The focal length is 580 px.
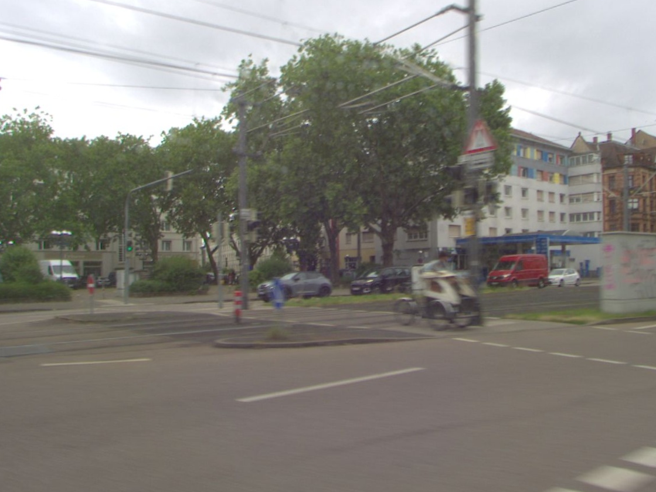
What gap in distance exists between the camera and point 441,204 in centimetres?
4582

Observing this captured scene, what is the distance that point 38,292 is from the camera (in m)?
30.6

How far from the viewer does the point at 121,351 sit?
9812mm

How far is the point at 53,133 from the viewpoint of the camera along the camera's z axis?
58799 millimetres

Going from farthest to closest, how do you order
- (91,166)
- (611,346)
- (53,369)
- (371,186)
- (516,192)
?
(516,192)
(91,166)
(371,186)
(611,346)
(53,369)

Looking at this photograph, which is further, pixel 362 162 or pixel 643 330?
pixel 362 162

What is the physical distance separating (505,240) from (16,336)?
2331 inches

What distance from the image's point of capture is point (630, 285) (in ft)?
49.0

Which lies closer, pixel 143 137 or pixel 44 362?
pixel 44 362

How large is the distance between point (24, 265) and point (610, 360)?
3060 cm

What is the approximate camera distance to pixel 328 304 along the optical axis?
2223 cm

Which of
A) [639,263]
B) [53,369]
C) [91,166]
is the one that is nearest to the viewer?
[53,369]

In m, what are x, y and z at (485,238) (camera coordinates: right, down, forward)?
(18.41, -0.81, 67.12)

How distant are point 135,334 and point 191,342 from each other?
7.74ft

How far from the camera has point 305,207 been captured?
146 feet

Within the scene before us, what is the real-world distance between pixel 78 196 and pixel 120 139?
9269 millimetres

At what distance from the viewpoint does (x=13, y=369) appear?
8.22 m

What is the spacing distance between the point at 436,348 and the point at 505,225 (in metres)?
70.8

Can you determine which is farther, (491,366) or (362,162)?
(362,162)

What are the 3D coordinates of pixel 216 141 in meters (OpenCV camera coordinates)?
(-12.25, -11.01, 63.30)

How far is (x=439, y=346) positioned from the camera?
10157mm

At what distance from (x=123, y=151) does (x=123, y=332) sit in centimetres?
5490

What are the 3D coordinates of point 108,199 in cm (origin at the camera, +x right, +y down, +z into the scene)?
(-2565, -519, 6750)
